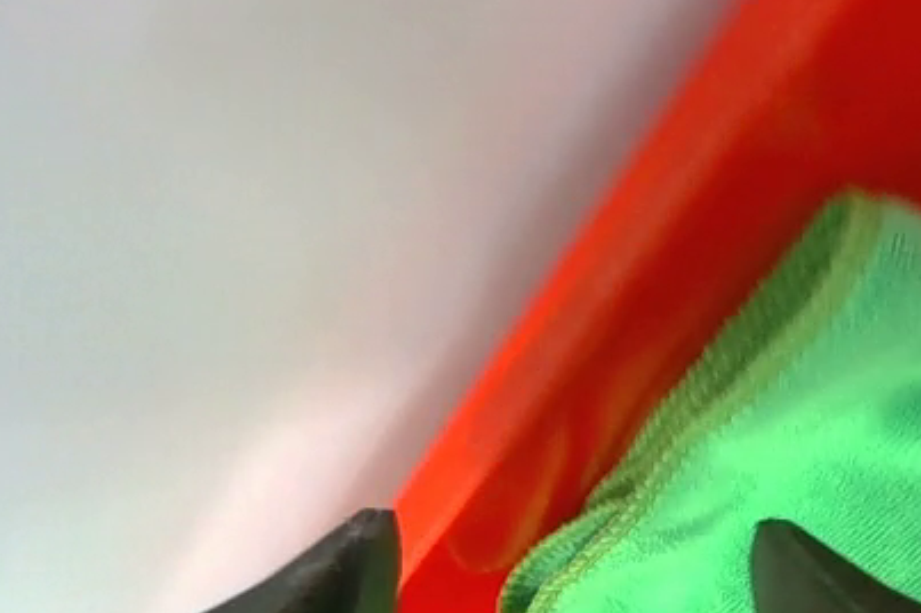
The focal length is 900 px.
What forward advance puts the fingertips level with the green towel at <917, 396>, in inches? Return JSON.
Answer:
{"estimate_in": 1.3}
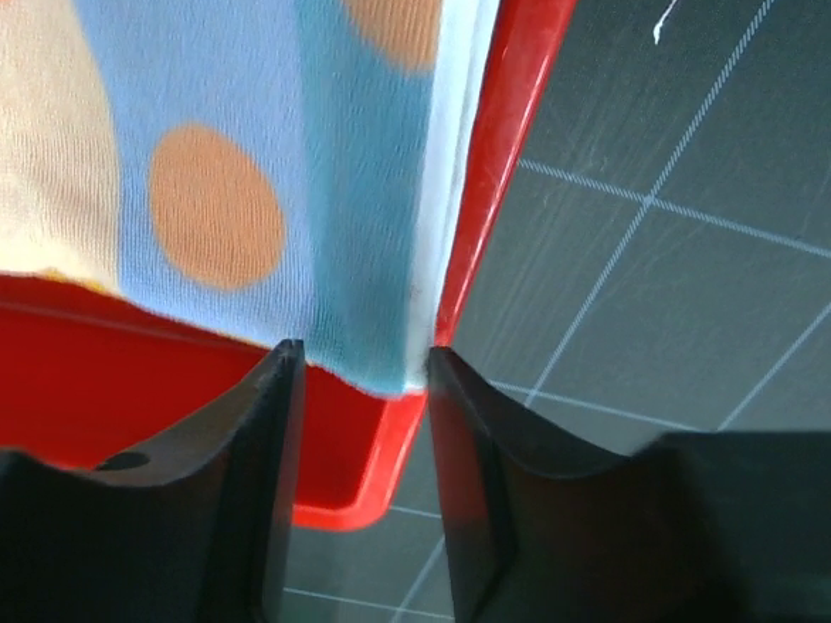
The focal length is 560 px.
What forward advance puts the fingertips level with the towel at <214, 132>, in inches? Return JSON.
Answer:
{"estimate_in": 1.1}
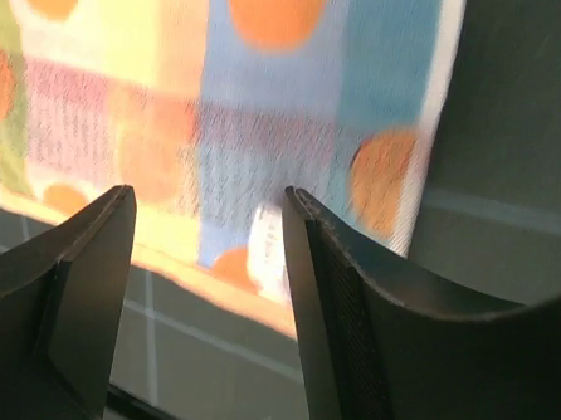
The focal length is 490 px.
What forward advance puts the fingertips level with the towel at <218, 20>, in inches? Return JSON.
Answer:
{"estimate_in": 3.3}
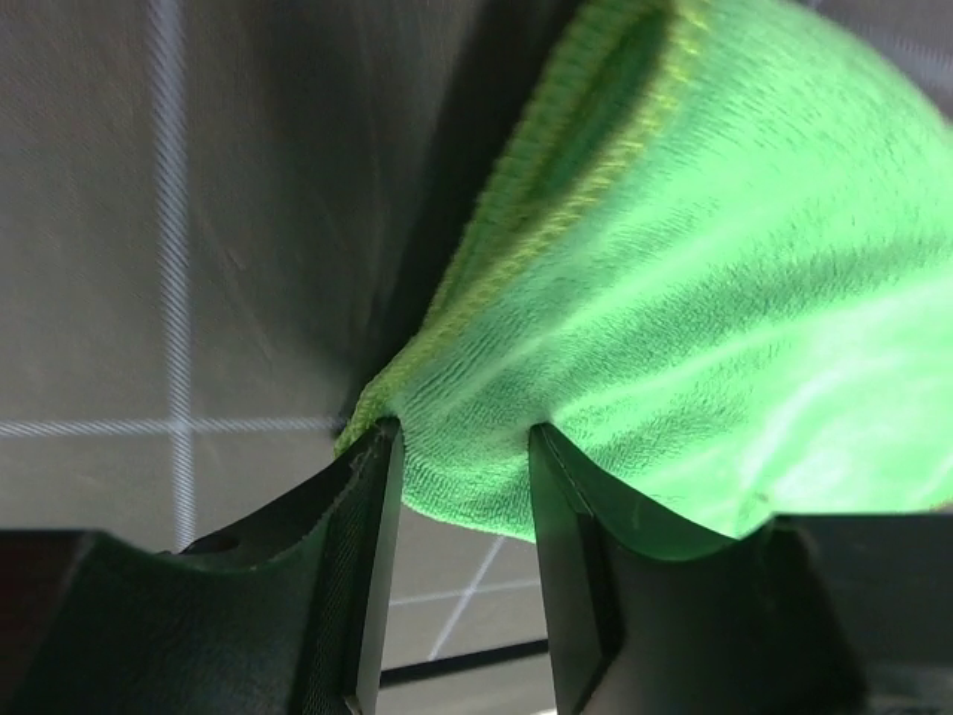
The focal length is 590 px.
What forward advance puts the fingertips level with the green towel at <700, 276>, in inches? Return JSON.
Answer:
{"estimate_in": 0.6}
